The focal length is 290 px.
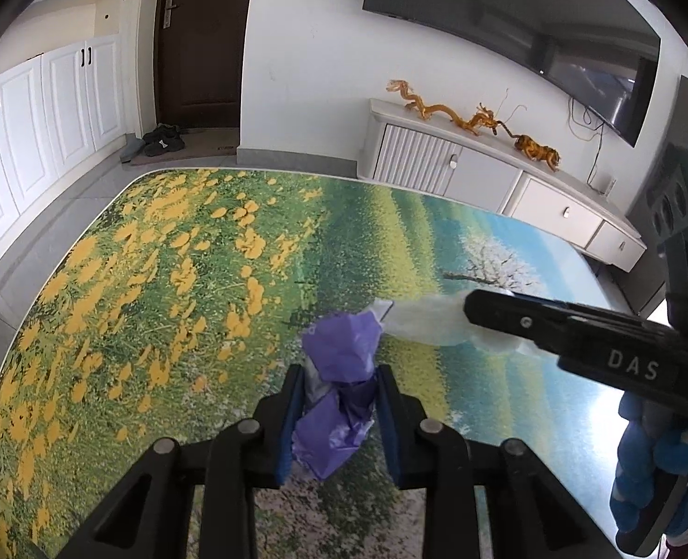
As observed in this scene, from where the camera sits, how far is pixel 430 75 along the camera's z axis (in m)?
0.941

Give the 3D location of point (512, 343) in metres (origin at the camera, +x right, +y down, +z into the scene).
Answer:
(0.089, 0.032, 0.128)

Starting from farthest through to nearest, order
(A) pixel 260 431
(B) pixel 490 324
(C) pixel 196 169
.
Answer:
(C) pixel 196 169 → (B) pixel 490 324 → (A) pixel 260 431

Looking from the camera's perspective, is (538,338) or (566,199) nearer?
(538,338)

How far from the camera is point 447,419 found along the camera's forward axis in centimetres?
13.2

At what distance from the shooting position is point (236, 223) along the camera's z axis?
0.717 ft

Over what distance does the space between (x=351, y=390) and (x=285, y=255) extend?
0.410ft

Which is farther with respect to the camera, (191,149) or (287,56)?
(191,149)

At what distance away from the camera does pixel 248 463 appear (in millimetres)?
61

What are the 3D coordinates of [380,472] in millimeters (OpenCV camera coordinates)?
(17, 89, 110)

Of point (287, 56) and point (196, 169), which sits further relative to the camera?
point (287, 56)

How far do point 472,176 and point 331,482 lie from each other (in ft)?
3.718

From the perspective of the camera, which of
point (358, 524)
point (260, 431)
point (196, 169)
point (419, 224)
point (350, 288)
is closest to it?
point (260, 431)

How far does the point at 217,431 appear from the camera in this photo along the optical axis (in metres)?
0.111

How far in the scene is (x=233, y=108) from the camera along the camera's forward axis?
1.609 m

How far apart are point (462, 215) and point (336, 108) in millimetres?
1090

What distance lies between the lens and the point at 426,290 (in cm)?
19.7

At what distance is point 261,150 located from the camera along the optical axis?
1283mm

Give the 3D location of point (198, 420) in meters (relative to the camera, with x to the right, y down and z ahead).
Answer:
(-0.070, 0.067, 0.113)

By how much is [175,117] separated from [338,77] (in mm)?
1453

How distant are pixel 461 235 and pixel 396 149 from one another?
820mm

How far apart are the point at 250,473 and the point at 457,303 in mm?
122

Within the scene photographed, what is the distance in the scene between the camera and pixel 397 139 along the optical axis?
3.026 feet
